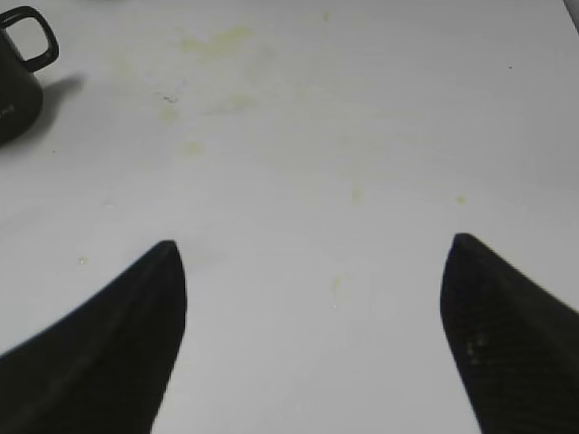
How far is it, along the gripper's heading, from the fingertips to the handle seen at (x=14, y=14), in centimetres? 30.8 centimetres
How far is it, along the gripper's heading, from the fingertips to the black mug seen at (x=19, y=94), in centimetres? 28.8 centimetres
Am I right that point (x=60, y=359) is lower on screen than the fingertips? yes
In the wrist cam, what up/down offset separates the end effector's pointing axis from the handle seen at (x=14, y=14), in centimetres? 2.5 centimetres up
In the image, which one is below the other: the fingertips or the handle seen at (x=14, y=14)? the fingertips
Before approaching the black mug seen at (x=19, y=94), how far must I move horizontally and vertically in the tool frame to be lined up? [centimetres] 22.7 centimetres to the left / 3.3 centimetres down
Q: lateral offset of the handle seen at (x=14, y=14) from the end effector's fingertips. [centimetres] 22.7 centimetres to the left
